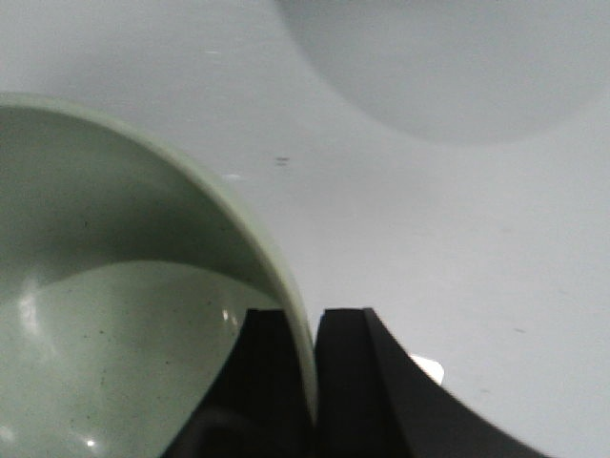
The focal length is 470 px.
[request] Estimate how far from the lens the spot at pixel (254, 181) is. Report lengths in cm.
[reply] 22.5 cm.
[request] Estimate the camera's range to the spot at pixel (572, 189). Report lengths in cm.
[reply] 22.1 cm.
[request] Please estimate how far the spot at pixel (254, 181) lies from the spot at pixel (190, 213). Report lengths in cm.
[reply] 7.0 cm.
